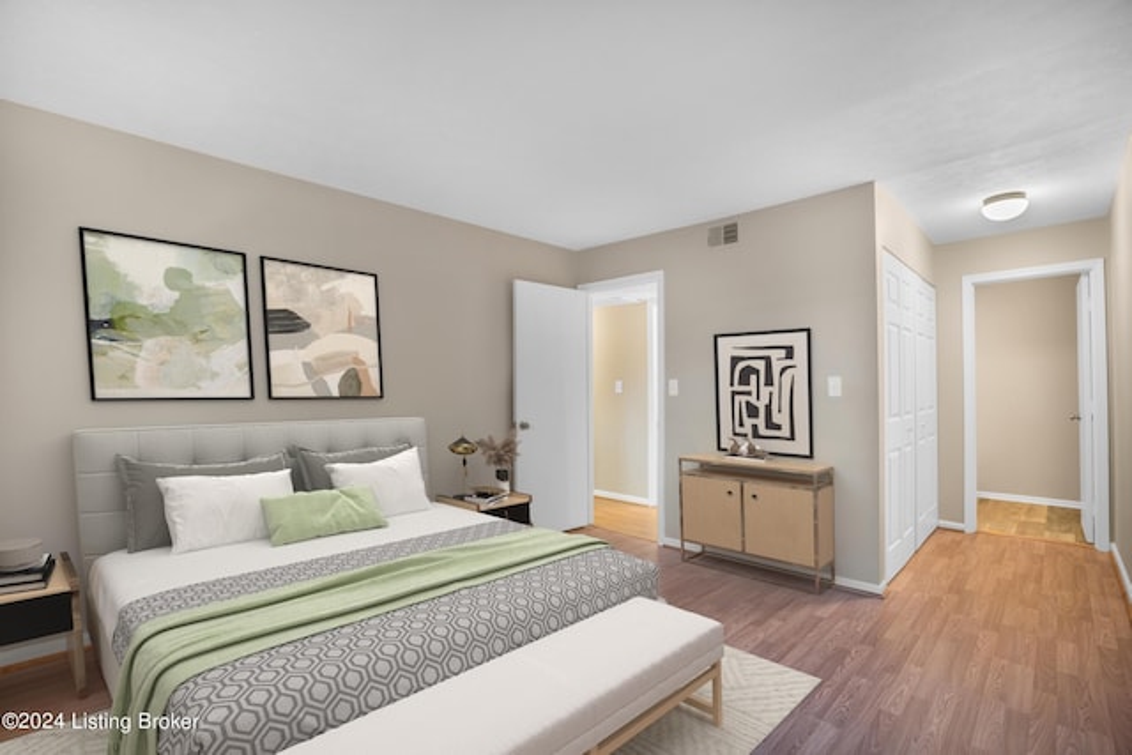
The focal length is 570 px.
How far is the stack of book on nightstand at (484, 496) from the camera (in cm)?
396.3
